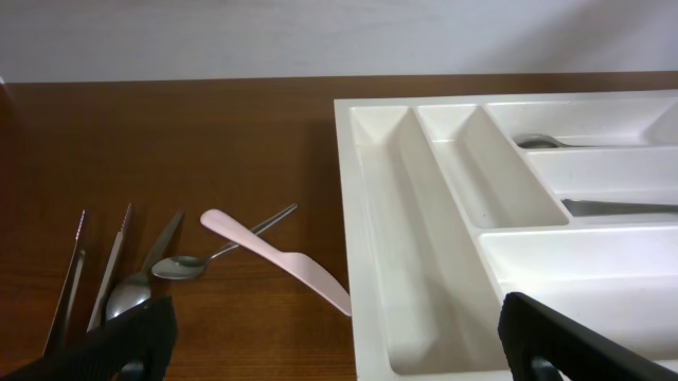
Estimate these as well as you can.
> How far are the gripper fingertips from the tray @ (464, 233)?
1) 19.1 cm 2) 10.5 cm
1) 19.1 cm
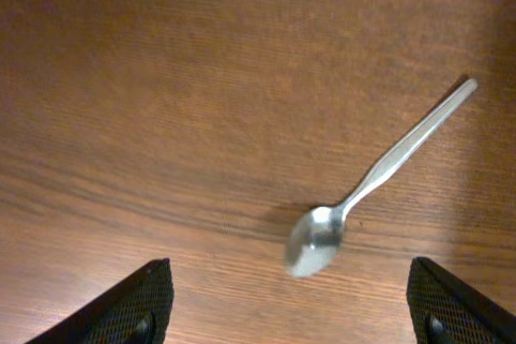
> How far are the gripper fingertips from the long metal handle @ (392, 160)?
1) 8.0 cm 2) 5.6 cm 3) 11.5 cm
3) 11.5 cm
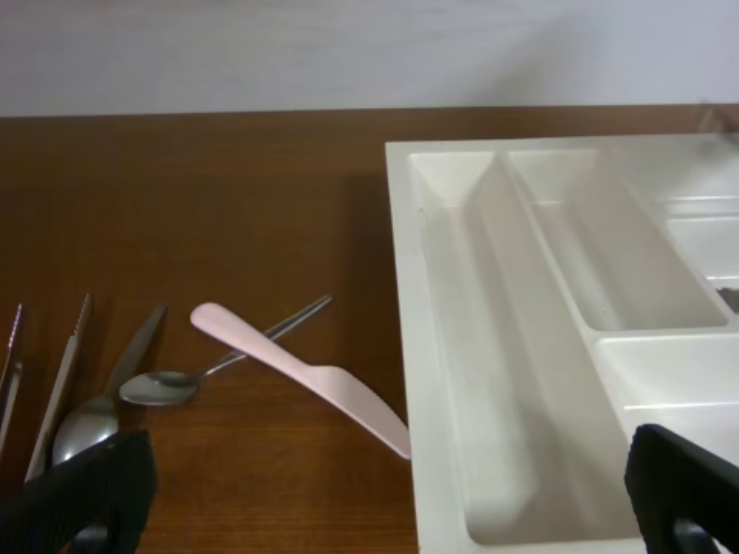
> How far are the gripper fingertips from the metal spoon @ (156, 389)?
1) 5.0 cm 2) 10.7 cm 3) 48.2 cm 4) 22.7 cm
4) 22.7 cm
